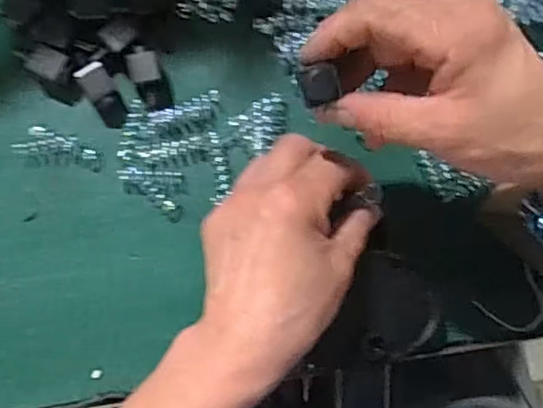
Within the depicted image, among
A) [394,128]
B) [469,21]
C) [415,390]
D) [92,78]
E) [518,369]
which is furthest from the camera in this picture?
[518,369]

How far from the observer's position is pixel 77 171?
371mm

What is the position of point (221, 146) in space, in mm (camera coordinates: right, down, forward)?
(-31, -36, 375)

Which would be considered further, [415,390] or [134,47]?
[415,390]

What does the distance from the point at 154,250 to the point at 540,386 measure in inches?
15.66

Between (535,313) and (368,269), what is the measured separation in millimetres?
124

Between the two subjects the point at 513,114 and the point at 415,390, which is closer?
the point at 513,114

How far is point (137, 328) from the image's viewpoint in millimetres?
372

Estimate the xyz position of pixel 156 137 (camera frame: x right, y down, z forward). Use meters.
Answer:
(-0.071, -0.041, 0.373)

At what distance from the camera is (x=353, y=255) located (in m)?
0.303

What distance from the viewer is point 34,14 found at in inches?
13.97

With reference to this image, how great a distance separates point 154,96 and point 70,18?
0.215 feet

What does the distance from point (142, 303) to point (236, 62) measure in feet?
0.532

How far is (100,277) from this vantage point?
0.373 m

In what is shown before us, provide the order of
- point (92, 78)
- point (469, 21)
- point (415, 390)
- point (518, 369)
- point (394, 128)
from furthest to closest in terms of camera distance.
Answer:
point (518, 369), point (415, 390), point (92, 78), point (394, 128), point (469, 21)

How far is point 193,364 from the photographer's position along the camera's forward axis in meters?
0.278

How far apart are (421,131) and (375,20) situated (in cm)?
4.9

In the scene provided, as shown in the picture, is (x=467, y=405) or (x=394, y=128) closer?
(x=394, y=128)

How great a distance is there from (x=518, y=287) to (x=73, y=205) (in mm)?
288

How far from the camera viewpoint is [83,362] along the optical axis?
0.366 metres

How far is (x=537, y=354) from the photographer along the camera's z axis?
1.831ft

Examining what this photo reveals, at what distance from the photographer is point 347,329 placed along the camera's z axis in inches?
13.91

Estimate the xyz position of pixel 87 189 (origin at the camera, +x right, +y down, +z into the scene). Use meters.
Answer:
(-0.114, -0.009, 0.372)
